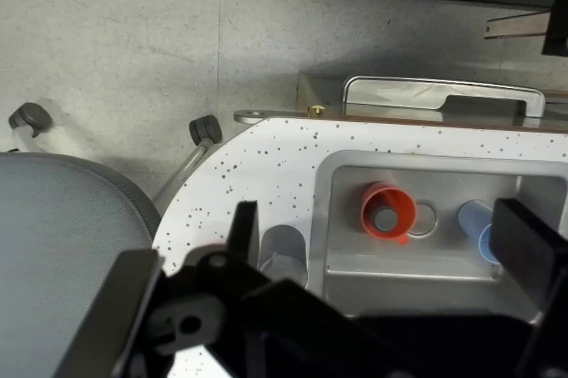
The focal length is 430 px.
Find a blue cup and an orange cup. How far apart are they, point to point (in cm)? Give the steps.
Blue cup: at (475, 212), depth ≈ 45.8 cm
Orange cup: at (386, 196), depth ≈ 44.7 cm
Offset in the image plane ≈ 9.8 cm
Depth offset = 45.8 - 44.7 = 1.1 cm
Straight-line distance = sqrt(offset in the image plane^2 + depth offset^2) = sqrt(9.8^2 + 1.1^2) = 9.9 cm
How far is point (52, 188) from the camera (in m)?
0.510
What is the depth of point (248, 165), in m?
0.402
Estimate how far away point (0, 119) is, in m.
0.960
